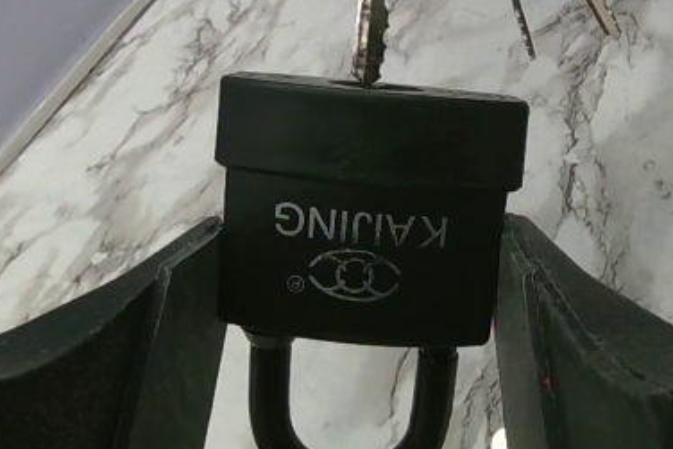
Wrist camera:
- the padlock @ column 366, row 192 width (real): 5 cm
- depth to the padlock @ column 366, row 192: 12 cm
